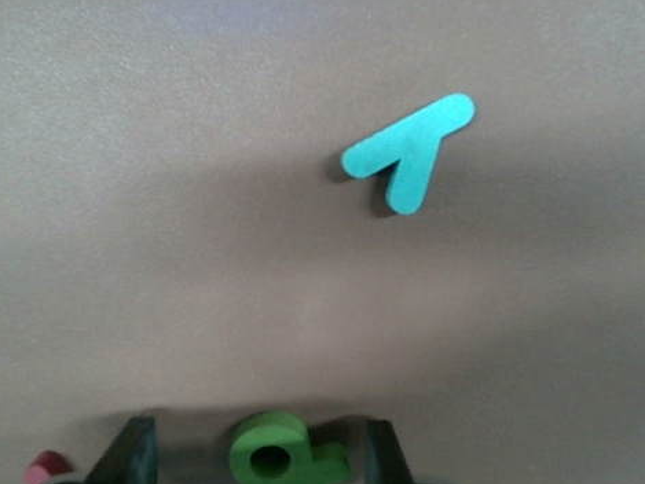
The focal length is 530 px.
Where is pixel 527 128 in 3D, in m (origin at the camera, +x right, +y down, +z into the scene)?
(0.054, -0.030, 0.143)

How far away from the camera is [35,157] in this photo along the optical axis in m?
0.140

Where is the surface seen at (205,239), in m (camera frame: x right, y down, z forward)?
(-0.032, -0.001, 0.145)

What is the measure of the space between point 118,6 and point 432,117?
0.277 feet

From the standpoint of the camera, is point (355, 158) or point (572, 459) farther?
point (572, 459)

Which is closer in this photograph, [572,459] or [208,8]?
[208,8]

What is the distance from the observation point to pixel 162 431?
0.509 feet

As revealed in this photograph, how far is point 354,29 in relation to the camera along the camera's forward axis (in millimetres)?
137

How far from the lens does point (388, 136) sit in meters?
0.135

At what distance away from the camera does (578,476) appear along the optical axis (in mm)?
162

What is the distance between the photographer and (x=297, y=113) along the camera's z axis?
5.52 inches

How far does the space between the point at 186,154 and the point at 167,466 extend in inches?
3.67

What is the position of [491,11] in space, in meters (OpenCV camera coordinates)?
(0.043, -0.059, 0.138)

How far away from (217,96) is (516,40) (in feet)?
0.257

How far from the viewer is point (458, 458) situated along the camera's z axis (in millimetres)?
160

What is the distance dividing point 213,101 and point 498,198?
0.081 meters

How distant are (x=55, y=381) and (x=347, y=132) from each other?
110 mm

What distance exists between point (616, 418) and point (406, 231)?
8.5cm

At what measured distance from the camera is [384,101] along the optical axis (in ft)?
0.462

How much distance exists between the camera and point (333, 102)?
140 mm
